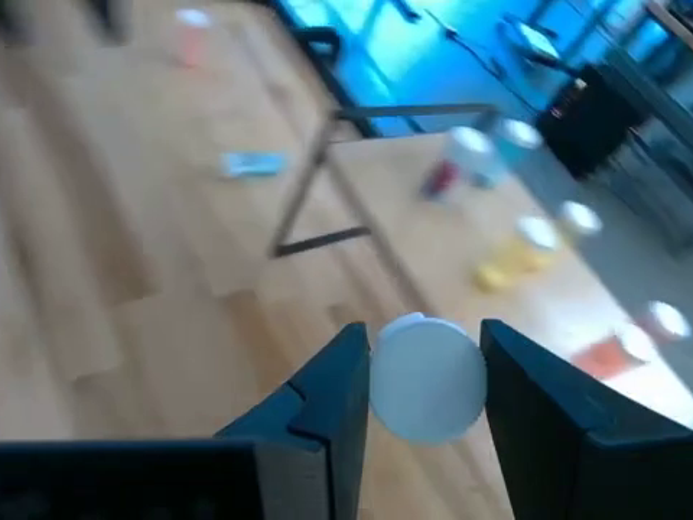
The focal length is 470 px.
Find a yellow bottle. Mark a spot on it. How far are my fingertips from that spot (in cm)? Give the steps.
Where the fingertips would meet: at (429, 340), depth ≈ 10.9 cm
Yellow bottle: at (523, 254), depth ≈ 32.7 cm
Ahead = object depth - fingertip depth = 32.7 - 10.9 = 21.8 cm
Right of the fingertips ≈ 8.7 cm
Down from the fingertips ≈ -2.3 cm
Total distance = sqrt(ahead^2 + right^2 + down^2) = sqrt(21.8^2 + 8.7^2 + (-2.3)^2) = 23.6 cm
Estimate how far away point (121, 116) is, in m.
0.487
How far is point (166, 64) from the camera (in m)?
0.561
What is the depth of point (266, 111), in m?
0.593
